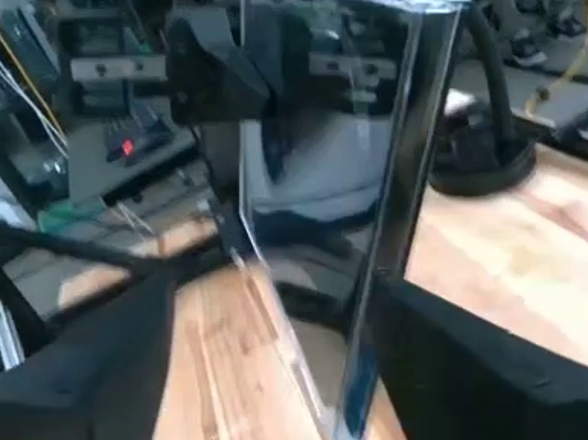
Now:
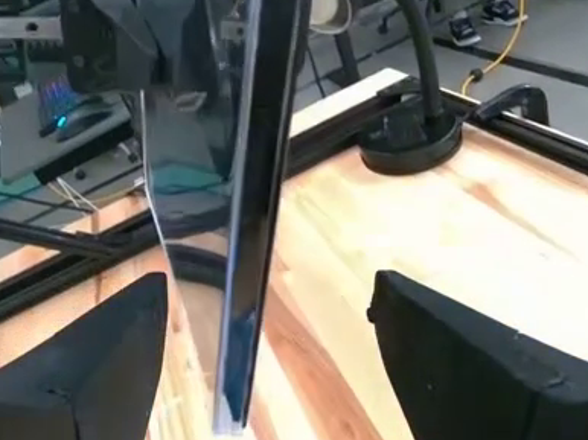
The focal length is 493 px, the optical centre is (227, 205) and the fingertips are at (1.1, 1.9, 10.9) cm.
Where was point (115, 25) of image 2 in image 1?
[220, 64]
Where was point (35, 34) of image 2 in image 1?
[141, 73]
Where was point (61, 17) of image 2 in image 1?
[167, 58]
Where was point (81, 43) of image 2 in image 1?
[185, 80]
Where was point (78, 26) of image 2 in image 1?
[183, 66]
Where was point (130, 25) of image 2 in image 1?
[235, 63]
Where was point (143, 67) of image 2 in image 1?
[249, 100]
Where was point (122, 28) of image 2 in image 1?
[228, 66]
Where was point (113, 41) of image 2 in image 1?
[217, 78]
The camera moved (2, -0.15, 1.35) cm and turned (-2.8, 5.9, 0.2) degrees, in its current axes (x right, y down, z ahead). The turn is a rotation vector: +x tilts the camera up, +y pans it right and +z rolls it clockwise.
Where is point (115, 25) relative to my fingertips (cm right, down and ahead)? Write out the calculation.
Same point in image 1: (220, 64)
Lens distortion: small
Without the rotation = (220, 64) rotated by (2.8, -5.9, -0.2) degrees = (168, 37)
Disparity in x = 168 - 115 = 53 px
Pixels from centre = 168 - 227 = -59 px
Depth = (focal length * move right - pixels from centre * move ahead) / disparity = (493 * 2 - (-59) * 1.35) / 53 = (986 - (-79.65)) / 53 = 1065.65 / 53 = 20.1 cm
Right of the camera = (x - centre x) * depth / focal length = (115 - 227) * 20.1 / 493 = -4.6 cm
Down from the camera = (y - centre y) * depth / focal length = (25 - 205) * 20.1 / 493 = -7.3 cm
Offset = (right, down, depth) - fingertips = (-4.6, -7.3, 20.1) - (1.1, 1.9, 10.9) = (-5.7, -9.2, 9.2) cm
Between the fingers? no
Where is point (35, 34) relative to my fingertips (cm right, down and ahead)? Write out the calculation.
Same point in image 1: (141, 73)
Lens distortion: small
Without the rotation = (141, 73) rotated by (2.8, -5.9, -0.2) degrees = (85, 44)
Disparity in x = 85 - 35 = 50 px
Pixels from centre = 85 - 227 = -142 px
Depth = (focal length * move right - pixels from centre * move ahead) / disparity = (493 * 2 - (-142) * 1.35) / 50 = (986 - (-191.7)) / 50 = 1177.7 / 50 = 23.6 cm
Right of the camera = (x - centre x) * depth / focal length = (35 - 227) * 23.6 / 493 = -9.2 cm
Down from the camera = (y - centre y) * depth / focal length = (34 - 205) * 23.6 / 493 = -8.2 cm
Offset = (right, down, depth) - fingertips = (-9.2, -8.2, 23.6) - (1.1, 1.9, 10.9) = (-10.3, -10.1, 12.7) cm
Between the fingers? no
